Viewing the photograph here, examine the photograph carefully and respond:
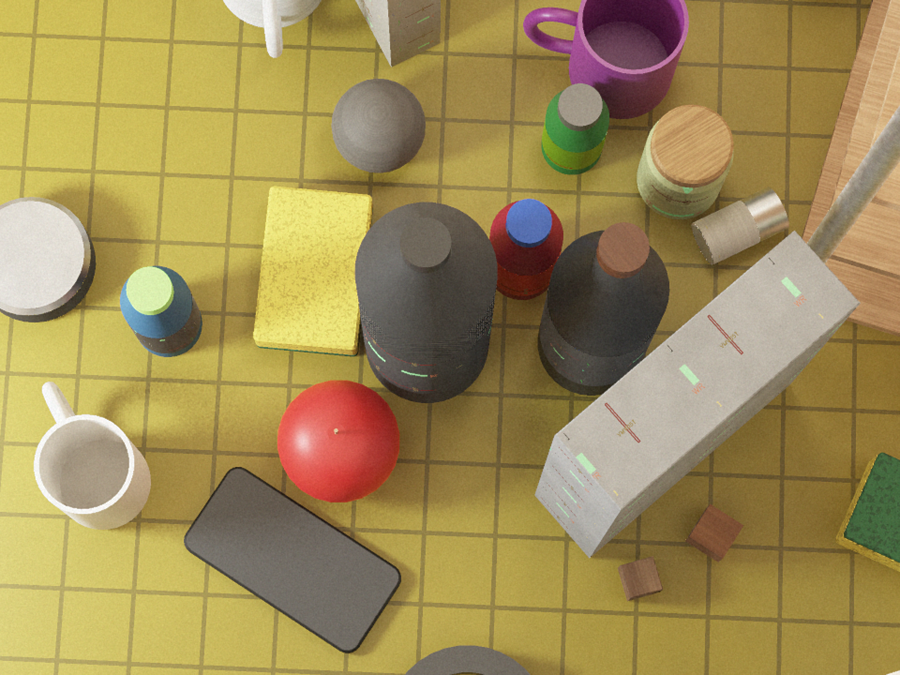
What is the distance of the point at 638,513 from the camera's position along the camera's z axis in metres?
1.640

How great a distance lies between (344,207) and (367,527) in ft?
0.739

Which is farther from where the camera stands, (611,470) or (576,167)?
(576,167)

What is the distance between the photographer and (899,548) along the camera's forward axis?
163.1cm

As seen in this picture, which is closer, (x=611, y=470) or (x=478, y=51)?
(x=611, y=470)

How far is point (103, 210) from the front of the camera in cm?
171.4

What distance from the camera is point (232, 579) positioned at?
5.439 feet

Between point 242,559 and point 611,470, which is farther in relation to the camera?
point 242,559

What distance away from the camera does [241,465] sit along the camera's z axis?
5.511 ft

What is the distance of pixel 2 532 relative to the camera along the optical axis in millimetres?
1670

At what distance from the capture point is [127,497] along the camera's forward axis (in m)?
1.598

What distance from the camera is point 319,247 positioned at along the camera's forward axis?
1.679 m

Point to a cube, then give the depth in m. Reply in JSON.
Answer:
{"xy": [714, 532], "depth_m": 1.645}

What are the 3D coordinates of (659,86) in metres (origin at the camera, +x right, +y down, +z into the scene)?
(0.147, -0.176, 1.675)

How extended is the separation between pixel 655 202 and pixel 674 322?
86mm

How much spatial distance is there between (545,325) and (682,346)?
0.202 m

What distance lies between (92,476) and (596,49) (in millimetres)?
474

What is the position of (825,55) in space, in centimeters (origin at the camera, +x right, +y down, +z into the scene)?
(27.3, -20.5, 173.9)
